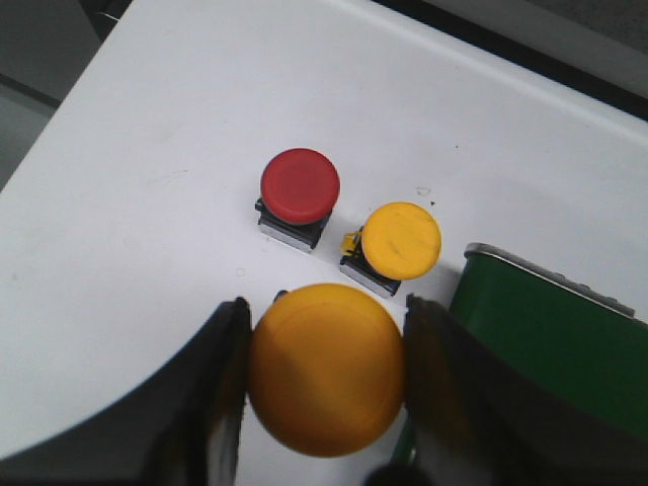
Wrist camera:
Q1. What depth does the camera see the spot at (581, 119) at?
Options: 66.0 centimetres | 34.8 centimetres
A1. 34.8 centimetres

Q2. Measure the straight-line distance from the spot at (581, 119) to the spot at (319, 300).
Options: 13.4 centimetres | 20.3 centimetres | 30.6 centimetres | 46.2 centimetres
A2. 30.6 centimetres

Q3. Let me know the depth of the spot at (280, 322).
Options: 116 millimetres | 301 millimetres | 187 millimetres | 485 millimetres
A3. 116 millimetres

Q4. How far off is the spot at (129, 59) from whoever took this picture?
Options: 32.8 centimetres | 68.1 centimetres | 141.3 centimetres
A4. 32.8 centimetres

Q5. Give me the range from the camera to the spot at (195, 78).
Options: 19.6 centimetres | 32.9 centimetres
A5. 32.9 centimetres

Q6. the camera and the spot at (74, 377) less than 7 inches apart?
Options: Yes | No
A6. No

